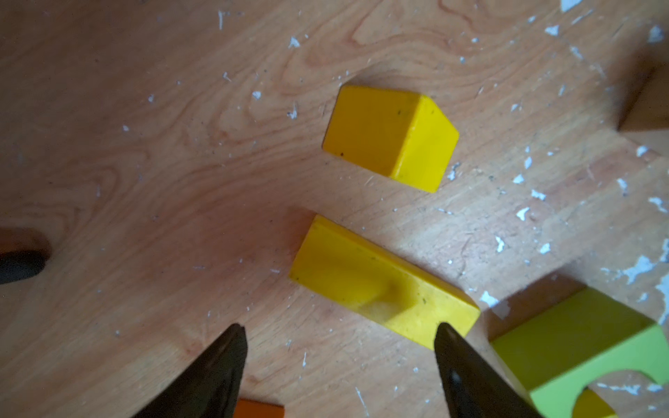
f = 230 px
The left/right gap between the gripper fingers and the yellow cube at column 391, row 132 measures 2.0 centimeters to the right.
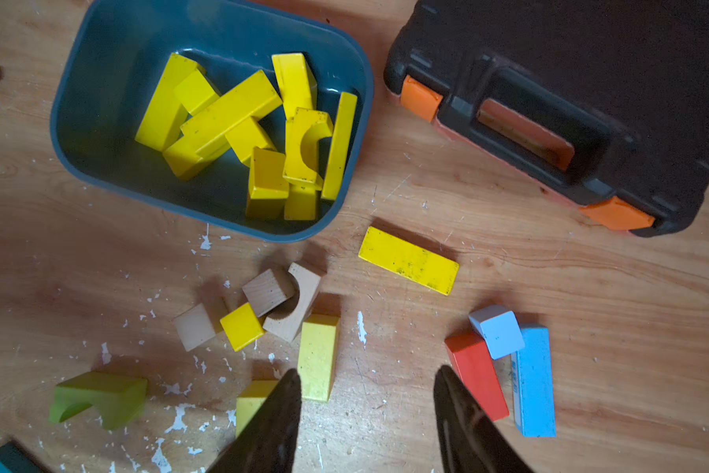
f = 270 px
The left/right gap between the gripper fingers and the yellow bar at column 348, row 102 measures 2.3 centimeters to the left.
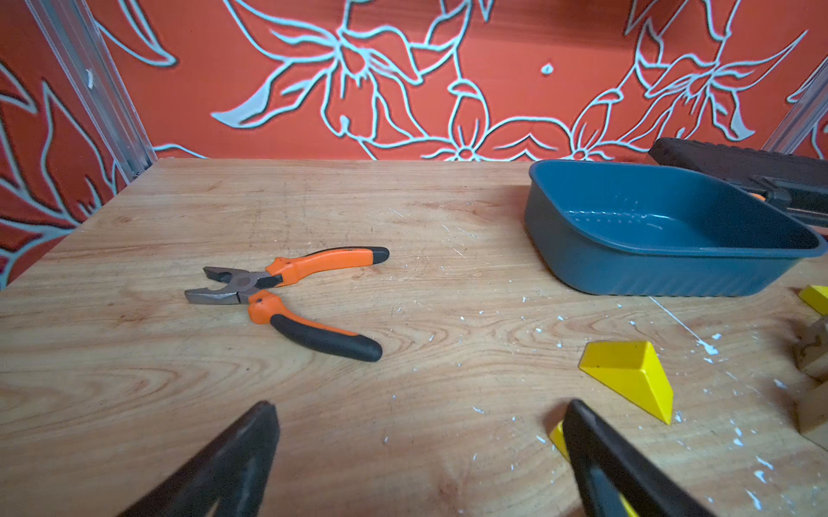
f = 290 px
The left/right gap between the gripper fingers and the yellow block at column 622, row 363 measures 13.9 centimeters to the right.
